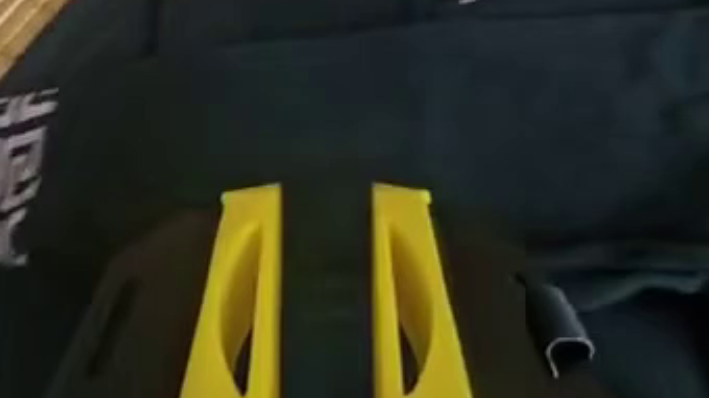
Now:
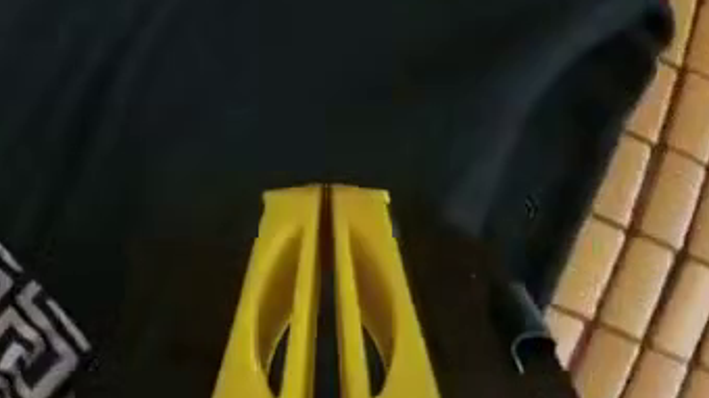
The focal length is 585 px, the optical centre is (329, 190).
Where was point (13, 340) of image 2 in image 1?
out of view
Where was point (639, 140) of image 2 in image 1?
out of view
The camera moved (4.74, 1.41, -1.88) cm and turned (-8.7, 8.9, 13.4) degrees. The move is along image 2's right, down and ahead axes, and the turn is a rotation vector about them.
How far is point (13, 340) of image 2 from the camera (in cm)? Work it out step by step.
In image 1: out of view, so can't triangulate
Estimated depth ≈ 22.8 cm
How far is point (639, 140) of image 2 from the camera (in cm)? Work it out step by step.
In image 1: out of view, so can't triangulate
Estimated depth ≈ 21.2 cm
